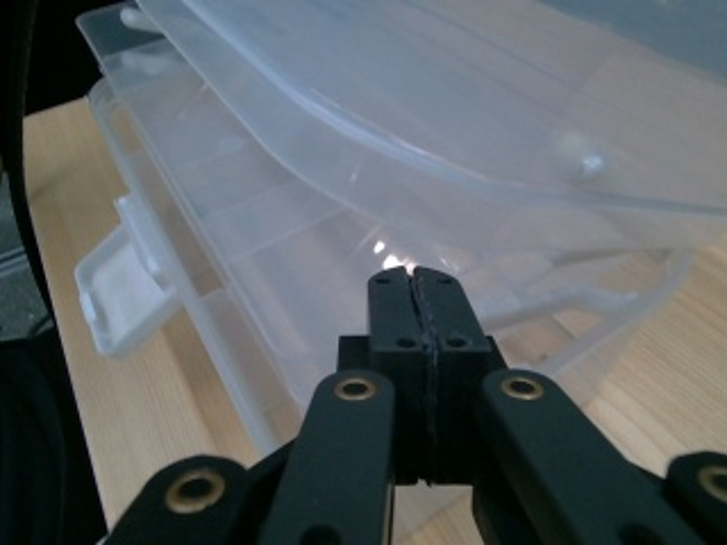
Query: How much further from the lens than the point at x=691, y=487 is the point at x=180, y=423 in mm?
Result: 219 millimeters
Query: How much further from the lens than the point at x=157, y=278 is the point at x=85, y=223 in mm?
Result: 175 millimeters
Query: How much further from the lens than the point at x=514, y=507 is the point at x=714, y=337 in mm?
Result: 215 millimeters
